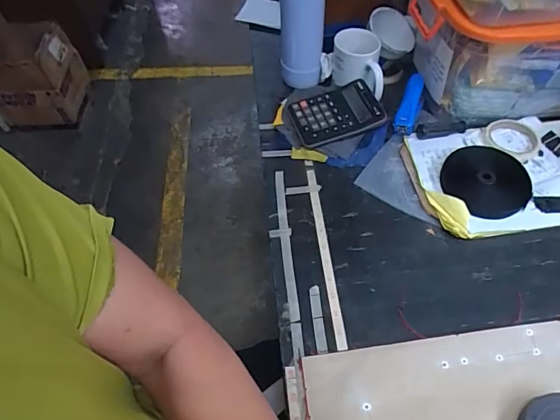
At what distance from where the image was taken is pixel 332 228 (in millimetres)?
602

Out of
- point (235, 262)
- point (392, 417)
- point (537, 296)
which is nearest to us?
point (392, 417)

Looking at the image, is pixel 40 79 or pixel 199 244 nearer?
pixel 199 244

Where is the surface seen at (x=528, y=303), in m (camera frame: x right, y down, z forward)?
(0.324, 0.122, 0.505)

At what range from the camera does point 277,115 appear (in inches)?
29.55

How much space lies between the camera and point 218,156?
6.098 feet

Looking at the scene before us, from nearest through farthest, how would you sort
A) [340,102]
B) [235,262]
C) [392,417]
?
1. [392,417]
2. [340,102]
3. [235,262]

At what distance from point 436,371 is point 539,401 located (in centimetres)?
11.1

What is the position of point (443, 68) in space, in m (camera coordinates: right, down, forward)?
(0.270, -0.232, 0.675)

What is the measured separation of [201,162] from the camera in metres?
1.876

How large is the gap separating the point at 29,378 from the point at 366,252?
0.419 metres

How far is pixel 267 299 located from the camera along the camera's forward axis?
1.351 metres

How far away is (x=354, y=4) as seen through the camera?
2.872 ft

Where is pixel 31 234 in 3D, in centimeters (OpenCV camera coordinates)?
(-14.1, 1.5, 26.5)

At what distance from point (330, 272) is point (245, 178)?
1.251 m

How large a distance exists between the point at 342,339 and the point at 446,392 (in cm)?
13.2

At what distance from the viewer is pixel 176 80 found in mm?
2278

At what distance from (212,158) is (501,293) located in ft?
4.895

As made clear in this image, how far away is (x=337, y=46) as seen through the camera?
74.3cm

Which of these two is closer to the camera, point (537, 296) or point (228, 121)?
point (537, 296)

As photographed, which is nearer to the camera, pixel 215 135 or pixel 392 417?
pixel 392 417

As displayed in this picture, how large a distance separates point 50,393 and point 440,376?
0.381 m

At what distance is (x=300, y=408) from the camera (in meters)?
0.451
